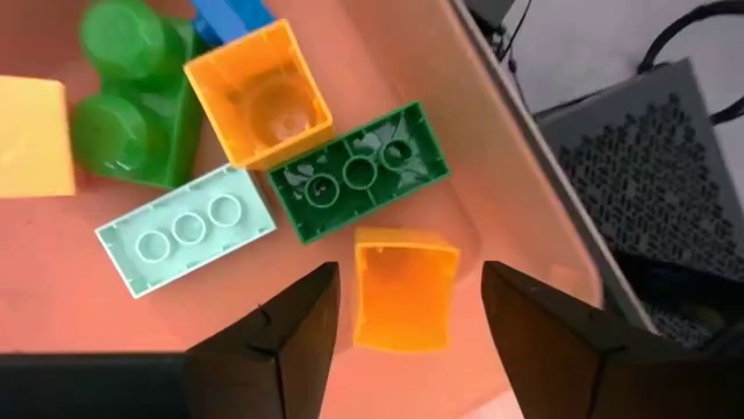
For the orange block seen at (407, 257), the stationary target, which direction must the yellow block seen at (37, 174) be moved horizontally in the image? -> Right
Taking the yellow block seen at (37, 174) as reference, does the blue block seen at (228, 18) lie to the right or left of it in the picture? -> Right
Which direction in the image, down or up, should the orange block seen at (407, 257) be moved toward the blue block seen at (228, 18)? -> Up
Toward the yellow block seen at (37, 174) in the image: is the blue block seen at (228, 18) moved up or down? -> Down
